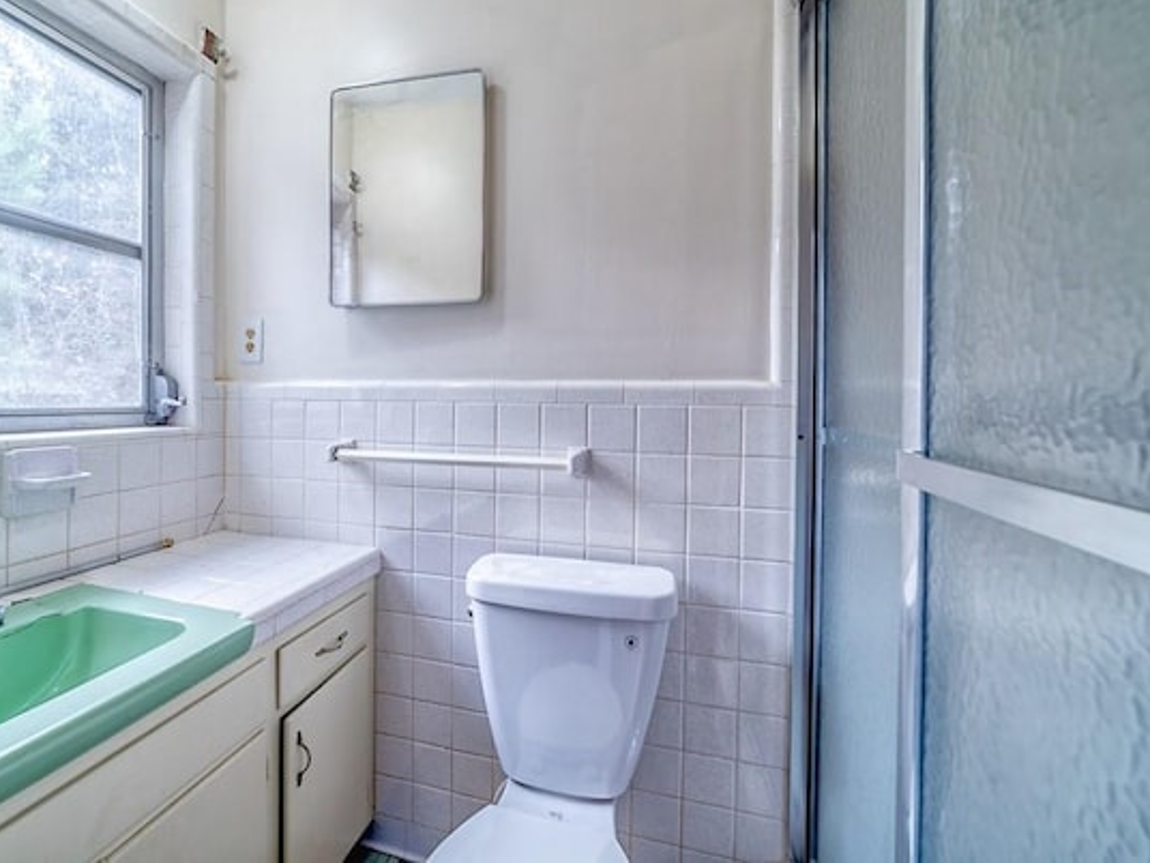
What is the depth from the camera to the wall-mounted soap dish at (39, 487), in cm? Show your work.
Opposite edges: (0, 475), (90, 475)
Real span across the view ≈ 18.9 cm
Span in pixels = 90 - 0 = 90 px
Focal length ≈ 530 px
Depth = focal length · real span / span in pixels = 530 · 18.9 / 90 = 111.3 cm
